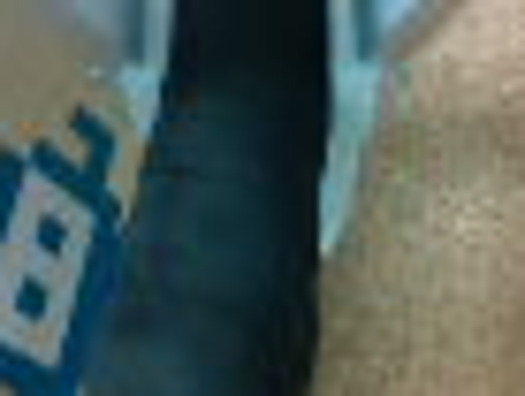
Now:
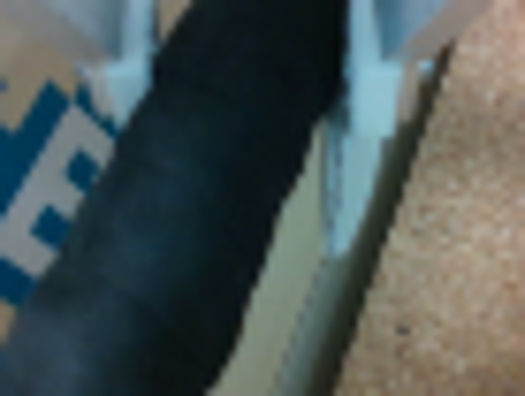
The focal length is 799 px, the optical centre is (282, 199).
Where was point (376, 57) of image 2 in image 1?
moved
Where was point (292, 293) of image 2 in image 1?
out of view
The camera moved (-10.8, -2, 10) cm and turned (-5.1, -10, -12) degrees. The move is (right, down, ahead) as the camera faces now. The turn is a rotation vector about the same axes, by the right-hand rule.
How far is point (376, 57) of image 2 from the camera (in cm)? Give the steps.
Match in image 1: it moved, so can't triangulate
Depth ≈ 13.8 cm
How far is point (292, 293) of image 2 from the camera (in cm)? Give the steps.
Match in image 1: out of view, so can't triangulate
Depth ≈ 26.9 cm
